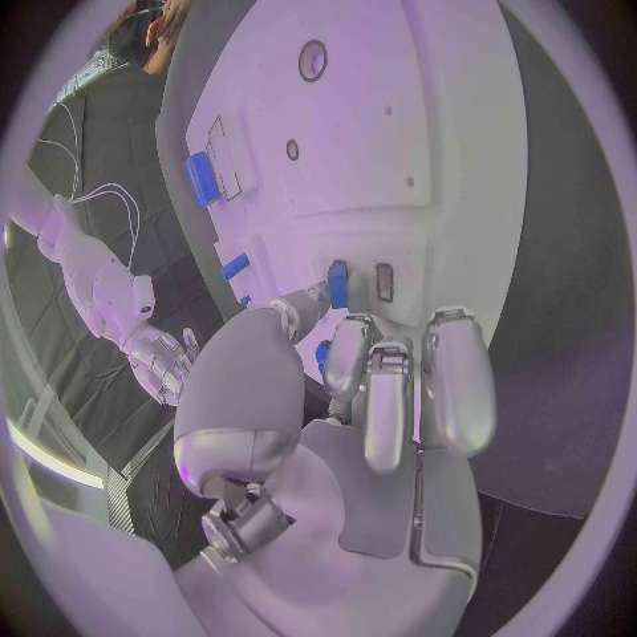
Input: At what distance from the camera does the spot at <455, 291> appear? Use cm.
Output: 9.1
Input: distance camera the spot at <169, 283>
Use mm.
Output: 810
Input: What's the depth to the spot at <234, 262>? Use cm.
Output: 20.8
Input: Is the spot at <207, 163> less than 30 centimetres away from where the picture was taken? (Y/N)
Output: Y.
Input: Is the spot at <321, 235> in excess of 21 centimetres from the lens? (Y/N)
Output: N.
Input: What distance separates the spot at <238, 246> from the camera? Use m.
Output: 0.225
